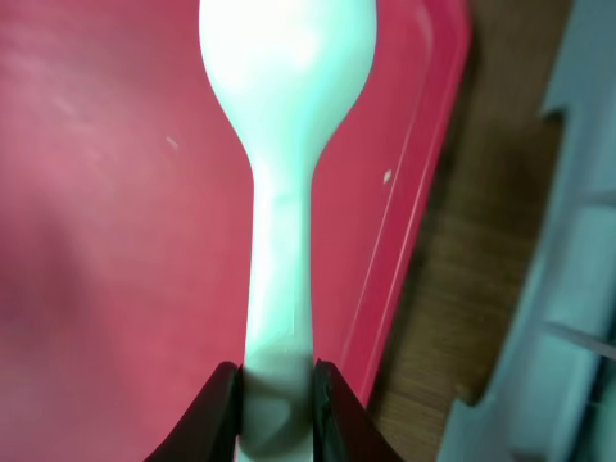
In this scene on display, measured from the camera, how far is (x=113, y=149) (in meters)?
0.234

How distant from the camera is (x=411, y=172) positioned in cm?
21.8

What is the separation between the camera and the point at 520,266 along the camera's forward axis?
221 millimetres

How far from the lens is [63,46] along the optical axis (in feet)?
0.777

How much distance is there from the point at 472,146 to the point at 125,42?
0.671ft

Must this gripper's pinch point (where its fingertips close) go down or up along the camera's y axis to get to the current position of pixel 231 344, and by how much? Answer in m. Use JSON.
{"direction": "down", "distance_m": 0.028}

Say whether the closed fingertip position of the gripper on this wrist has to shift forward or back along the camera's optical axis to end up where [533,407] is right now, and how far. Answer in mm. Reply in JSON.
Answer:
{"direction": "forward", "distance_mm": 69}

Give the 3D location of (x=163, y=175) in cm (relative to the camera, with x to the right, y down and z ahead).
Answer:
(-8.3, -3.2, 23.2)

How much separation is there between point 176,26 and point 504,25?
0.180 metres

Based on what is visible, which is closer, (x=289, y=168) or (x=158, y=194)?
(x=289, y=168)

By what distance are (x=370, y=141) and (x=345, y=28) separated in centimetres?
13.8

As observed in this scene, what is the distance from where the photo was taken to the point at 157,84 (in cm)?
23.3

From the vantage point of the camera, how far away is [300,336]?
0.090m

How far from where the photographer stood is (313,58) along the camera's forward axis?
0.090 m

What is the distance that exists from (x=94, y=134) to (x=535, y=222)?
0.248 metres

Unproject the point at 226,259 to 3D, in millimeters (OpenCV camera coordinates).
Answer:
(-46, 16, 229)

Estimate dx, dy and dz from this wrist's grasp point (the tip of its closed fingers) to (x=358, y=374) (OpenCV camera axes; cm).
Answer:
(3.4, 3.9, 12.2)

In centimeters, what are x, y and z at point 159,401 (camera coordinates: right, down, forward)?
(-8.4, 9.6, 22.9)

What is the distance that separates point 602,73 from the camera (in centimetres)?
17.9

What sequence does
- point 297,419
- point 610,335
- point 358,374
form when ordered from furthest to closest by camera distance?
point 358,374 > point 610,335 > point 297,419

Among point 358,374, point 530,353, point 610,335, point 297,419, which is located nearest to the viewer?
point 297,419

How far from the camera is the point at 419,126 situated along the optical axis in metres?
0.221

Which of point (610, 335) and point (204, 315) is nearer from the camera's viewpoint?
point (610, 335)

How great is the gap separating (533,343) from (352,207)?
102 mm

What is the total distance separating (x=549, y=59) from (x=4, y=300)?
0.335m

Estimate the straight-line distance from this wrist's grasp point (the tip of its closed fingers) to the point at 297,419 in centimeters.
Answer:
1.0

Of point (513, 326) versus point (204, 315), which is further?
point (204, 315)
